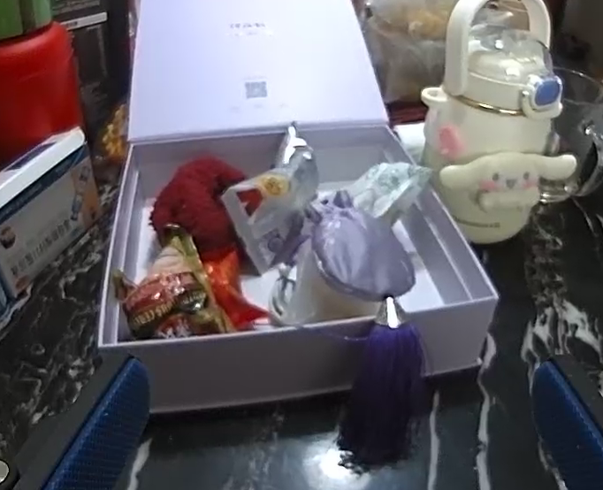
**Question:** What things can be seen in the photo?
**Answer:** There is an open pale purple box holding a fuzzy dark red item, shiny wrapped packets and a lavender pouch with a purple tassel, with a cream character bottle, a clear glass mug, a red container and another box around it on a dark marbled surface.

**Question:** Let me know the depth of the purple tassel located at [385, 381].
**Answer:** 264 millimeters

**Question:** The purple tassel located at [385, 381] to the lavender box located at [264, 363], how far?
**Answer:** 65 millimeters

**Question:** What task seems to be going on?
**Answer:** Packing or unpacking a box of small items

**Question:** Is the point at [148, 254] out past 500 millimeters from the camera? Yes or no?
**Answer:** no

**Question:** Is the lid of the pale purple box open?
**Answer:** Yes, the lid is standing open.

